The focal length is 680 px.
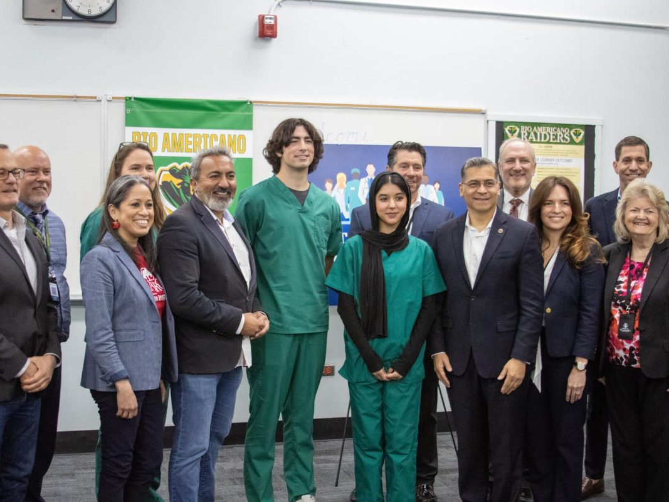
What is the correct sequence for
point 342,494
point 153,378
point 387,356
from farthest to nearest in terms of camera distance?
point 342,494 > point 387,356 > point 153,378

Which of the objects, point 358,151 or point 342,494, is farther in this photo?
point 358,151

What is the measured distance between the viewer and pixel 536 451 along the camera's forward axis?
295cm

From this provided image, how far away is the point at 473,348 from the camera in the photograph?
9.27 ft

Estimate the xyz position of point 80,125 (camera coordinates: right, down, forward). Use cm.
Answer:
(-151, -75, 404)

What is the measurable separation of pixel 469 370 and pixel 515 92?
250 centimetres

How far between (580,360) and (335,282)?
1082mm

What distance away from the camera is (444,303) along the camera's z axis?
9.70 feet

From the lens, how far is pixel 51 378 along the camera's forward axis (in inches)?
107

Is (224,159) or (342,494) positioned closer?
(224,159)

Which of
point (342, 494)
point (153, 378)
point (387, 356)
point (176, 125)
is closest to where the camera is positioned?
point (153, 378)

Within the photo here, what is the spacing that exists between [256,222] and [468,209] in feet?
3.07

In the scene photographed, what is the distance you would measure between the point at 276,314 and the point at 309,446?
626mm

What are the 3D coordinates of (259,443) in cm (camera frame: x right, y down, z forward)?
(-32, 83, 293)

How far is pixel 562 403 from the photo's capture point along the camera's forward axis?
2904 millimetres

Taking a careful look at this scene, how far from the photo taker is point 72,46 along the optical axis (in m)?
4.02

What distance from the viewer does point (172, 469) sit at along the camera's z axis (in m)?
2.59

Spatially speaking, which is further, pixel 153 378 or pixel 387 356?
pixel 387 356

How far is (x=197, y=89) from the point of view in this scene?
4195 mm

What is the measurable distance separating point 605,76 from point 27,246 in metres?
4.01

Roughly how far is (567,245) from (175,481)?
1872 mm

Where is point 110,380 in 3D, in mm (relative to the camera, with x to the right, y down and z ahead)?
(-771, 445, 2331)

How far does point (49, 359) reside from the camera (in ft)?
8.06
